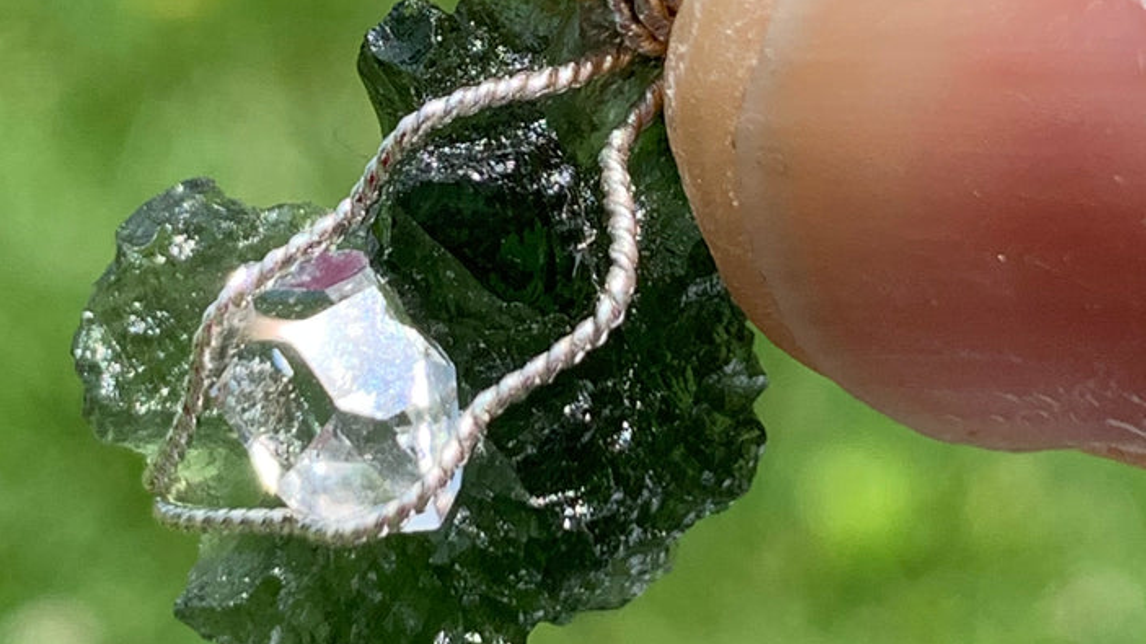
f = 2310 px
* **the silver wire wrap at <361, 216> longest visible dimension (inches):** 0.9
